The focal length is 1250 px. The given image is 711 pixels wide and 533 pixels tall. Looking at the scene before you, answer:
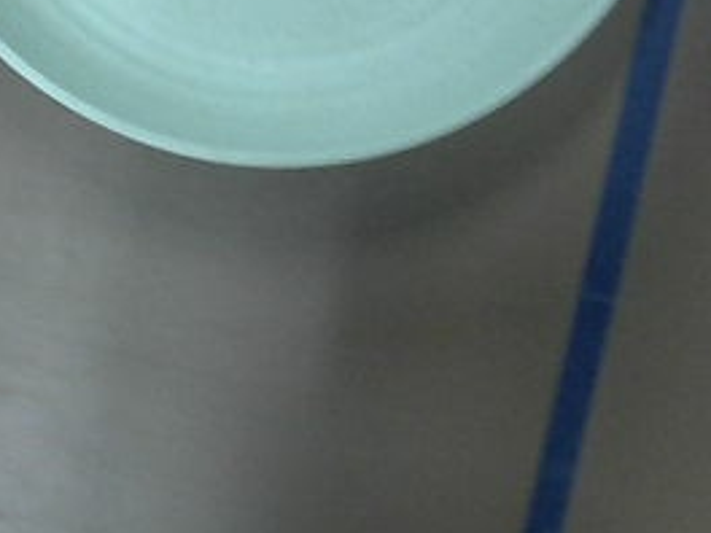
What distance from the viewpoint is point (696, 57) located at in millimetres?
325

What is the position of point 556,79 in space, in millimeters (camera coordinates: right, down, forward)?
(52, -48, 325)

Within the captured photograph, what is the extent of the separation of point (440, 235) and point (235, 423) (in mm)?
73

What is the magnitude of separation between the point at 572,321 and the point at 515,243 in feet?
0.083

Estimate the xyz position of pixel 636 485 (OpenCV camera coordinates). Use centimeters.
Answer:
(7.4, 5.8, 33.3)

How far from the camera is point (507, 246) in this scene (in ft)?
1.075

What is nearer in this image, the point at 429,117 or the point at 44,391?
the point at 429,117

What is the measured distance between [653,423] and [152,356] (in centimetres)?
13.3

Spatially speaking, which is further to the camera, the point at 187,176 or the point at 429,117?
the point at 187,176

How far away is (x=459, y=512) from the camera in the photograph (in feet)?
1.090

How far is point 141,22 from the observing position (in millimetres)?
314

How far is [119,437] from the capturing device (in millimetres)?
328

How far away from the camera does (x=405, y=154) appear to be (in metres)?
0.325

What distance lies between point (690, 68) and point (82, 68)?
0.155 m

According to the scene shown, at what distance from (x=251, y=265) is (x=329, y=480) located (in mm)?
61

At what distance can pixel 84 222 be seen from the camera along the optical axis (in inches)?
12.73

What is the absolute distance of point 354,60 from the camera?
1.033ft

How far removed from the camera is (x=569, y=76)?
1.066 feet

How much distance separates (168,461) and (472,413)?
81 mm

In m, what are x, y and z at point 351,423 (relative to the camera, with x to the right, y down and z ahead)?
(-0.001, 0.042, 0.330)
